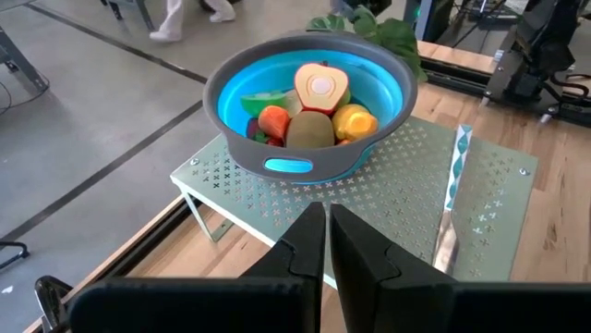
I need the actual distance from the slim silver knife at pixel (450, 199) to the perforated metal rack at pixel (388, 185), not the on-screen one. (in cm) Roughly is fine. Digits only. 6
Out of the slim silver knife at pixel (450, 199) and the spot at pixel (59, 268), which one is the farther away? spot at pixel (59, 268)
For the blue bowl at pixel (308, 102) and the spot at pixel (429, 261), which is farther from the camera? blue bowl at pixel (308, 102)
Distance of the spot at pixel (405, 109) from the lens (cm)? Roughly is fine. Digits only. 25
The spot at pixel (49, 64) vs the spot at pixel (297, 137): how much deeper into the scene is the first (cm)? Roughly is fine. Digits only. 238
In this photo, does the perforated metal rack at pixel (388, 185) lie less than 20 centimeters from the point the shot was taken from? no
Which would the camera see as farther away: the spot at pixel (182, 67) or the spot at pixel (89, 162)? spot at pixel (182, 67)
